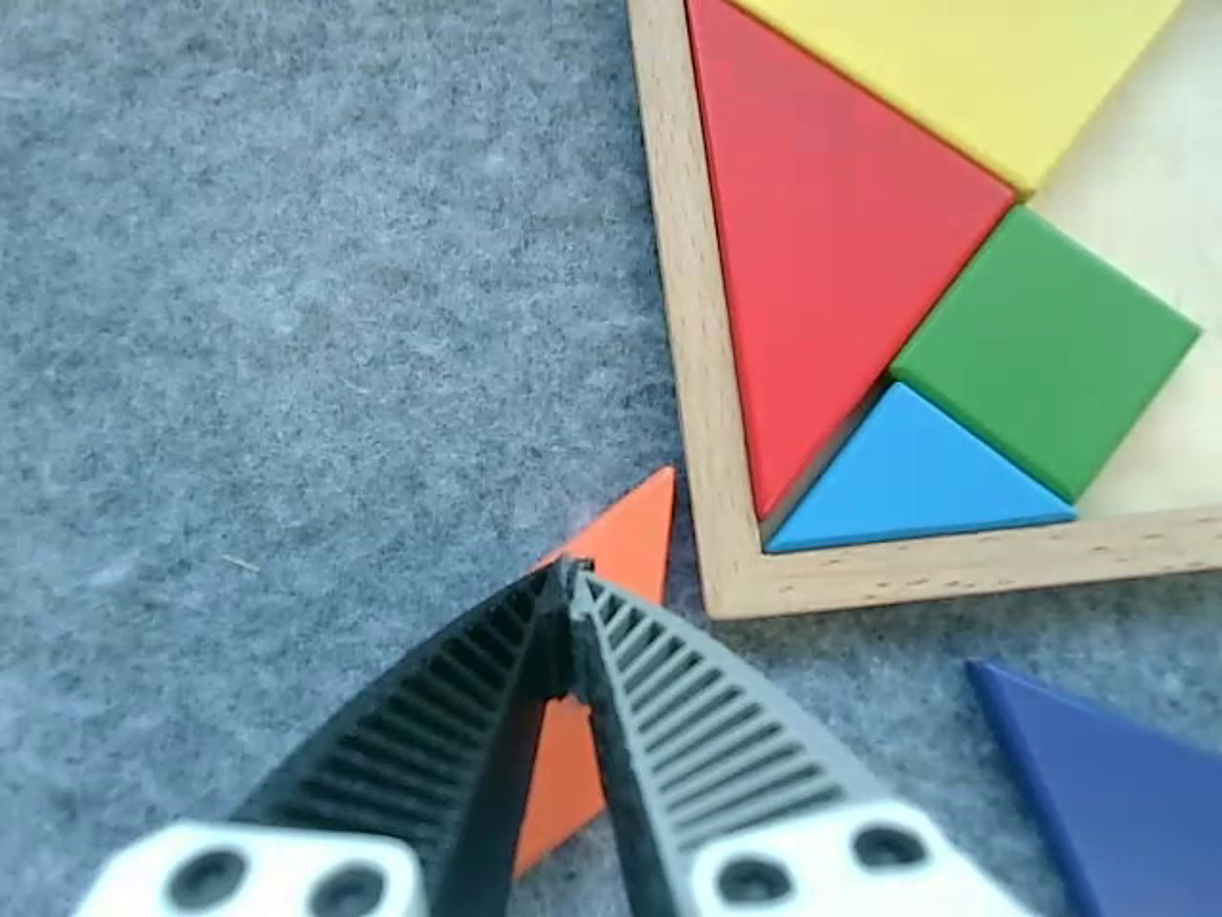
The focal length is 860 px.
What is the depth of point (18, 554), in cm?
14.8
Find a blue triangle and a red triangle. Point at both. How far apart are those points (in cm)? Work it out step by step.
Blue triangle: at (909, 476), depth ≈ 13.3 cm
Red triangle: at (850, 214), depth ≈ 14.0 cm
Offset across the image ≈ 4.3 cm
Depth offset = 14.0 − 13.3 = 0.7 cm
Distance = √(offset across the image² + depth offset²) = √(4.3² + 0.7²) = 4.4 cm
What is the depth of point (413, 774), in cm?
8.7
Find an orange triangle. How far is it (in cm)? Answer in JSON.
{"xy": [625, 543], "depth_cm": 13.3}
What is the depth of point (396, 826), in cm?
8.1
